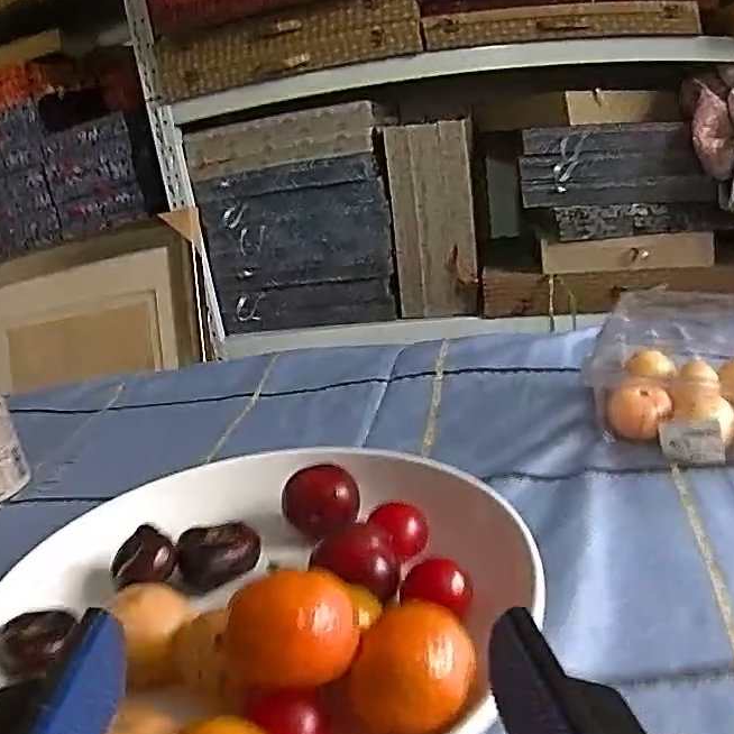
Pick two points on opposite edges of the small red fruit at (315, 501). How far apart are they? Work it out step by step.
Physical size ≈ 3.9 cm
Endpoints: (285, 517), (354, 483)
Size in pixels = √((354 - 285)² + (517 - 483)²) = 77 px
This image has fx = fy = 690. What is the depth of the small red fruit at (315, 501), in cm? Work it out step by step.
Depth = focal length × physical size / size in pixels = 690 × 3.9 / 77 = 34.9 cm
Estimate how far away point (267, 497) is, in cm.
38.8
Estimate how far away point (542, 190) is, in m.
1.162
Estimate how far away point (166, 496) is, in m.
0.389
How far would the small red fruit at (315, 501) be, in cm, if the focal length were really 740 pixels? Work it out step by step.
Depth = focal length × physical size / size in pixels = 740 × 3.9 / 77 = 37.5 cm
